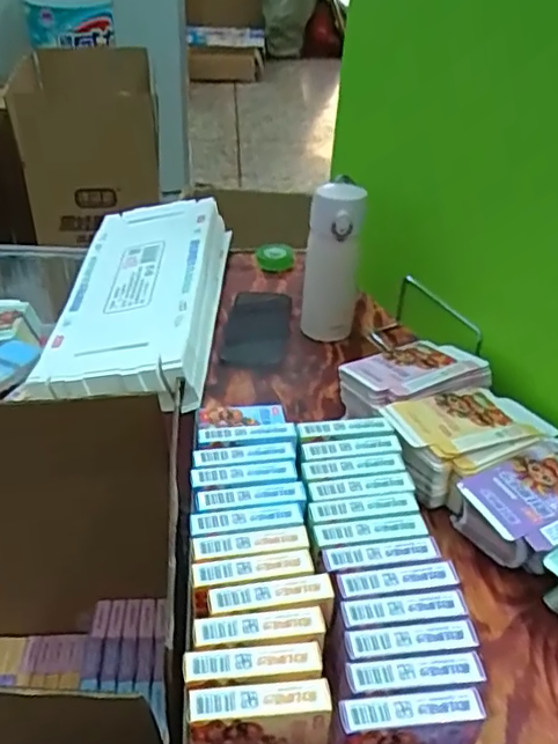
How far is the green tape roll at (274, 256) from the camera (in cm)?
98.7
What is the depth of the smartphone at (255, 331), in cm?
86.5
